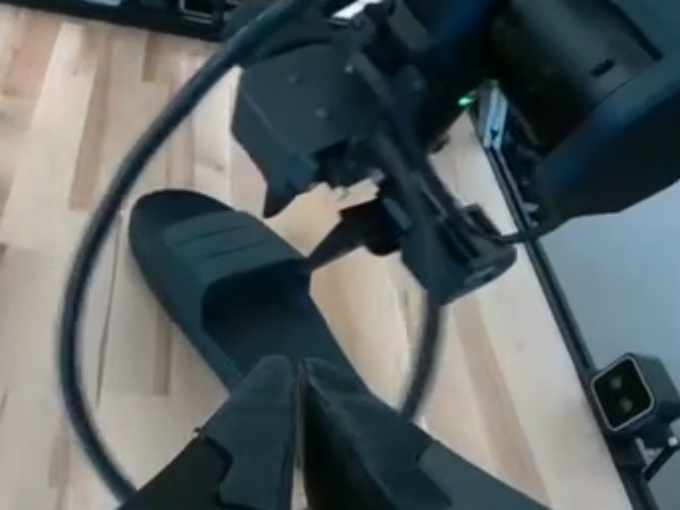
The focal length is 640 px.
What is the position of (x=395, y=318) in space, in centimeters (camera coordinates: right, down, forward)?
(4.1, 4.9, 51.0)

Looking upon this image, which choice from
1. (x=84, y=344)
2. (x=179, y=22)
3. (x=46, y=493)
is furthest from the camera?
(x=179, y=22)

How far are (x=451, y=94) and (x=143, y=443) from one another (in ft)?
0.848

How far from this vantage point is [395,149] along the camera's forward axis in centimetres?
28.0

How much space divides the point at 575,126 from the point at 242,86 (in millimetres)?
122

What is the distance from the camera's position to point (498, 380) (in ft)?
1.652

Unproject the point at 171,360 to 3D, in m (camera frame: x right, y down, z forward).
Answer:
(-0.112, 0.070, 0.414)

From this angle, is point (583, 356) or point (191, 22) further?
point (191, 22)

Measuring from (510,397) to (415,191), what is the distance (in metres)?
0.261

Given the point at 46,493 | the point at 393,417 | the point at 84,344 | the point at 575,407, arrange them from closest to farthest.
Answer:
the point at 393,417 → the point at 46,493 → the point at 84,344 → the point at 575,407

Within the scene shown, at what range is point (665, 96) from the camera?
200mm

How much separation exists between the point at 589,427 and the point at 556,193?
1.098ft

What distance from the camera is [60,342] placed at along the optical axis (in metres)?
0.383

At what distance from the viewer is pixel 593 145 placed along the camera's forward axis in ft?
0.688

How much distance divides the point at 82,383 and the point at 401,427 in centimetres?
34.8

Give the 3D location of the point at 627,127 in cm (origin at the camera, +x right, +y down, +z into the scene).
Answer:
(8.3, -3.7, 20.5)

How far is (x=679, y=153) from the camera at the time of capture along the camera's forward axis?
0.229m

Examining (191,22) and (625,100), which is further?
(191,22)

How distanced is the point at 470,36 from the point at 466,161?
44.2 cm

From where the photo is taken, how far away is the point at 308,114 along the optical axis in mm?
256

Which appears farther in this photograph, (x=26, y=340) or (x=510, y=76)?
(x=26, y=340)

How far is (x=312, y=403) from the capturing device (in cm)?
8.8

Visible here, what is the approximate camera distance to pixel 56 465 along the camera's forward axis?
342mm
